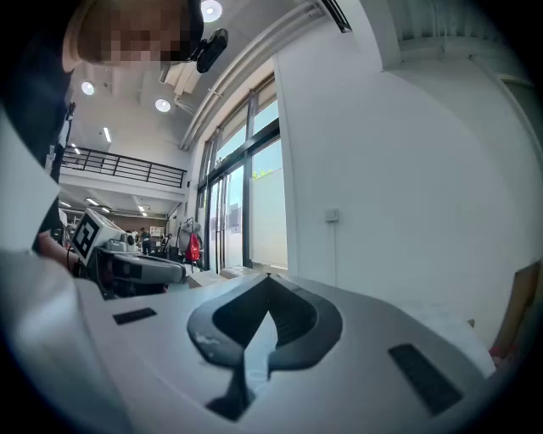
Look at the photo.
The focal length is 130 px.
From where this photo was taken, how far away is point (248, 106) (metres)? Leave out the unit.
2.52

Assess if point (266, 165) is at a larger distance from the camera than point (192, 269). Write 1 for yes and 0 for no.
0

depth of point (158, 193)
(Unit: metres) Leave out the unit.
3.87

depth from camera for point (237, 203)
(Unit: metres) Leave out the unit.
2.26

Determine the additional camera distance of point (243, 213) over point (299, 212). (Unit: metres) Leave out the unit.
0.98

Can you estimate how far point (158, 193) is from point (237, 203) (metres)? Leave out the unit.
4.02

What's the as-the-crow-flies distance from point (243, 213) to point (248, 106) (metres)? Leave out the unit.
2.65

